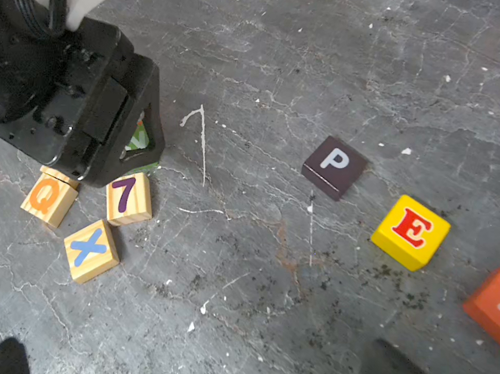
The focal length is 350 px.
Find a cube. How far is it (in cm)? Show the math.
Location: (92, 255)
Opposite edges: (69, 263), (113, 240)
Size in pixels = sqrt((113 - 69)**2 + (263 - 240)**2) = 50 px
Real size ~ 3.3 cm
Depth = focal length * real size / size in pixels = 350 * 3.3 / 50 = 23.1 cm
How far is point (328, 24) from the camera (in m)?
0.306
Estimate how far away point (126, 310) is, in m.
0.228
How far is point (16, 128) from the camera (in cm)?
16.0
